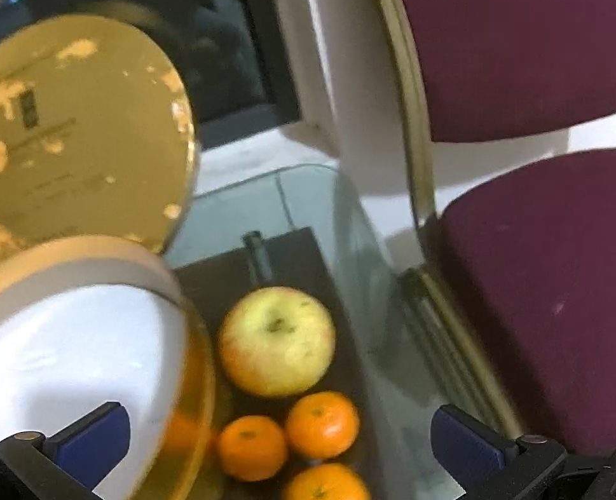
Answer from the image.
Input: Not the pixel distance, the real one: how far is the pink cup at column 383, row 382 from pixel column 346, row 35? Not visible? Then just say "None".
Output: None
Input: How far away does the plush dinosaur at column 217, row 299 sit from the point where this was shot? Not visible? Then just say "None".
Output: None
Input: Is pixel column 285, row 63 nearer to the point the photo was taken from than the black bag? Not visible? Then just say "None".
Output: None
Input: Which is the more distant of the maroon chair at column 614, row 282 and pixel column 387, row 79? Not visible? Then just say "None".
Output: pixel column 387, row 79
